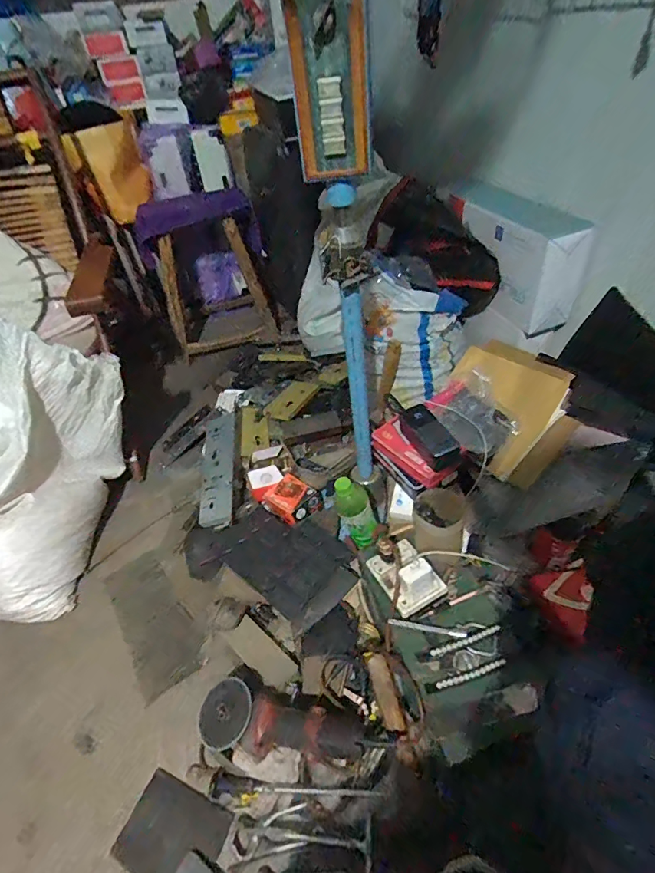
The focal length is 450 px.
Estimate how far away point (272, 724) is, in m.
0.629
